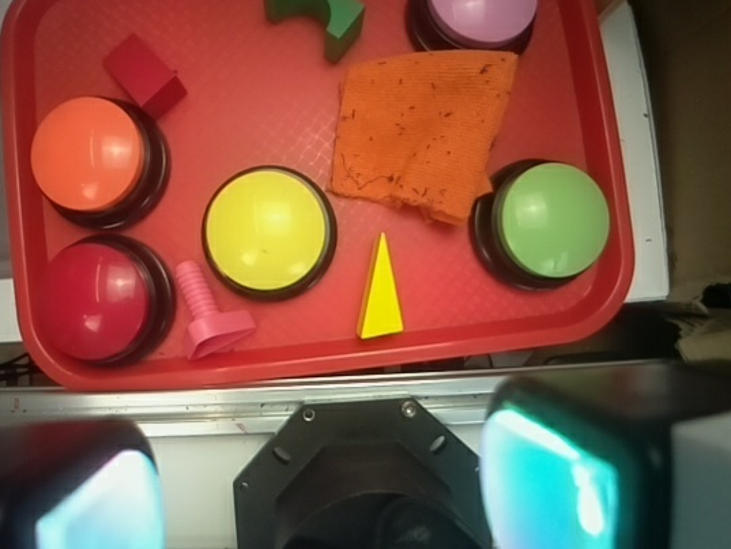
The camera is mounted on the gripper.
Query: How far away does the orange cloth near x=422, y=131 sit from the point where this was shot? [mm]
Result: 280
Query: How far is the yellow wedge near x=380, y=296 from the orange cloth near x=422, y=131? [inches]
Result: 4.1
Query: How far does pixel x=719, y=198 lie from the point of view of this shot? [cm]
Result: 29.7
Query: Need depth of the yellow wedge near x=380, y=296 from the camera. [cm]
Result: 27.9
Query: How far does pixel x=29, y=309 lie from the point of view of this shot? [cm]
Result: 25.6
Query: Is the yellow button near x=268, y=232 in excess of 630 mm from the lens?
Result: nope
